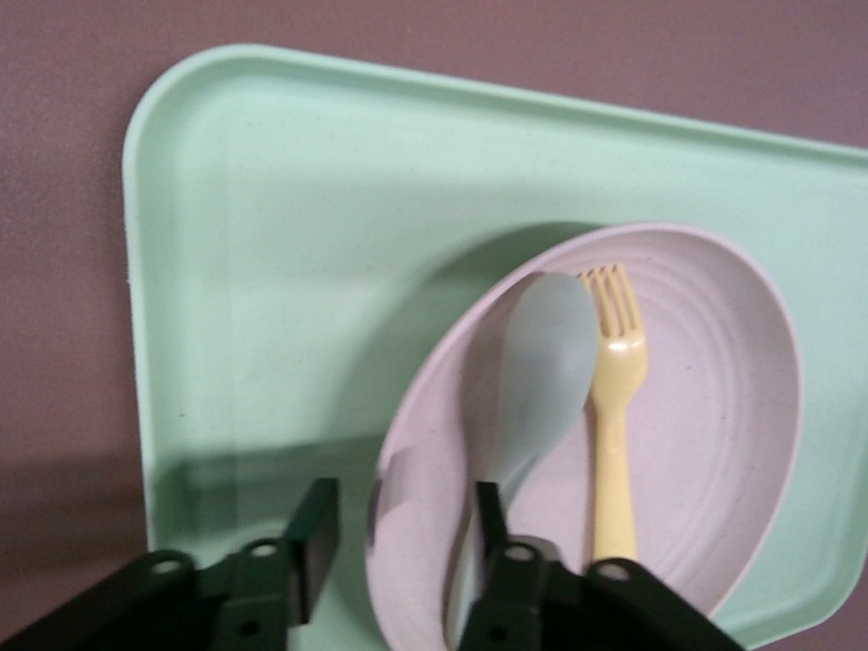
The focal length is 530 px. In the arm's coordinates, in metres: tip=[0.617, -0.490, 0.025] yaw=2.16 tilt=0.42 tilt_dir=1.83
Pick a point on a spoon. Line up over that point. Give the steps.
Spoon: at (549, 339)
Spot straight below the gripper: (390, 506)
Offset right in the image ≈ 0.050 m
Offset up in the image ≈ 0.057 m
Image right, in the arm's axes = (cos(yaw), sin(yaw)) = (cos(2.16), sin(2.16)) = (-0.556, 0.831)
Image up, in the arm's axes = (-sin(yaw), cos(yaw)) = (-0.831, -0.556)
Move = offset right × image right + offset up × image up = 0.050 × (-0.556, 0.831) + 0.057 × (-0.831, -0.556) = (-0.075, 0.010) m
New position = tip + move = (0.617, -0.490) + (-0.075, 0.010) = (0.542, -0.480) m
Distance to move = √((-0.075)² + 0.010²) = 0.076 m
Lined up already (within 0.02 m)? 0.076 ≥ 0.02, so no
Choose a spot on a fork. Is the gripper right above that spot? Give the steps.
Fork: at (621, 362)
Spot straight below the gripper: (390, 506)
Offset right in the image ≈ 0.090 m
Offset up in the image ≈ 0.041 m
Image right, in the arm's axes = (cos(yaw), sin(yaw)) = (cos(2.16), sin(2.16)) = (-0.556, 0.831)
Image up, in the arm's axes = (-sin(yaw), cos(yaw)) = (-0.831, -0.556)
Move = offset right × image right + offset up × image up = 0.090 × (-0.556, 0.831) + 0.041 × (-0.831, -0.556) = (-0.084, 0.052) m
New position = tip + move = (0.617, -0.490) + (-0.084, 0.052) = (0.533, -0.438) m
Distance to move = √((-0.084)² + 0.052²) = 0.099 m
Lined up (within 0.02 m)? 0.099 ≥ 0.02, so no
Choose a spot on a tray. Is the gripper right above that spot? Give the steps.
Tray: at (323, 206)
Spot straight below the gripper: (390, 506)
Offset right in the image ≈ -0.015 m
Offset up in the image ≈ 0.099 m
Image right, in the arm's axes = (cos(yaw), sin(yaw)) = (cos(2.16), sin(2.16)) = (-0.556, 0.831)
Image up, in the arm's axes = (-sin(yaw), cos(yaw)) = (-0.831, -0.556)
Move = offset right × image right + offset up × image up = -0.015 × (-0.556, 0.831) + 0.099 × (-0.831, -0.556) = (-0.074, -0.068) m
New position = tip + move = (0.617, -0.490) + (-0.074, -0.068) = (0.543, -0.558) m
Distance to move = √((-0.074)² + (-0.068)²) = 0.100 m
Lined up (within 0.02 m)? 0.100 ≥ 0.02, so no
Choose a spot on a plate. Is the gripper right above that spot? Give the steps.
Plate: at (715, 410)
Spot straight below the gripper: (390, 506)
Offset right in the image ≈ 0.156 m
Offset up in the image ≈ 0.008 m
Image right, in the arm's axes = (cos(yaw), sin(yaw)) = (cos(2.16), sin(2.16)) = (-0.556, 0.831)
Image up, in the arm's axes = (-sin(yaw), cos(yaw)) = (-0.831, -0.556)
Move = offset right × image right + offset up × image up = 0.156 × (-0.556, 0.831) + 0.008 × (-0.831, -0.556) = (-0.093, 0.125) m
New position = tip + move = (0.617, -0.490) + (-0.093, 0.125) = (0.524, -0.365) m
Distance to move = √((-0.093)² + 0.125²) = 0.156 m
Lined up (within 0.02 m)? 0.156 ≥ 0.02, so no
